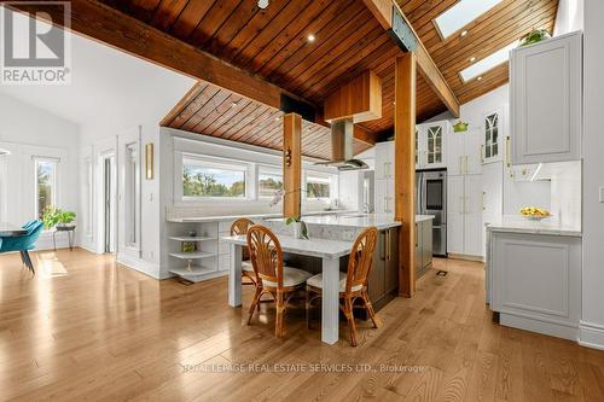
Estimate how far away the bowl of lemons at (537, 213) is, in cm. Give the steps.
Edge pixels: (520, 211), (550, 215)
Real size ≈ 32.2 cm
Size in pixels = sqrt((550 - 520)^2 + (215 - 211)^2) = 30 px
Focal length ≈ 290 px
Depth = focal length * real size / size in pixels = 290 * 32.2 / 30 = 311.3 cm
